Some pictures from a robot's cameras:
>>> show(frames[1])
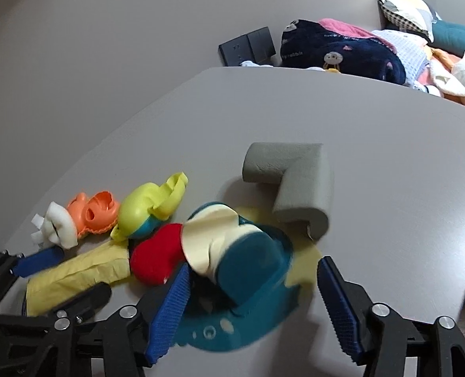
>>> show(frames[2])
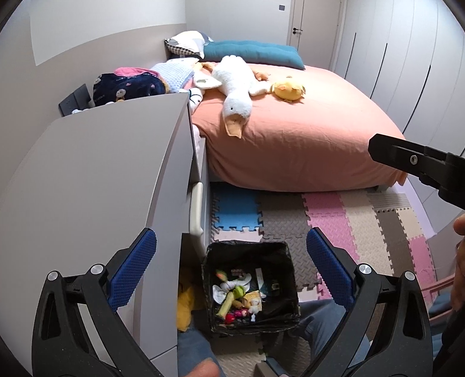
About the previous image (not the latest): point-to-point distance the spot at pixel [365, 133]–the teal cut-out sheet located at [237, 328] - 19.0 cm
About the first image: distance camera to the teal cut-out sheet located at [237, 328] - 11.7 cm
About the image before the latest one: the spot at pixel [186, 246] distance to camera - 11.3 cm
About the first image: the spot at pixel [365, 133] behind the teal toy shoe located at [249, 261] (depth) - 8.3 cm
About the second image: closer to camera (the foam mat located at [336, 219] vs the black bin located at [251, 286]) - the black bin
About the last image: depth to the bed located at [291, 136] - 82.4 cm
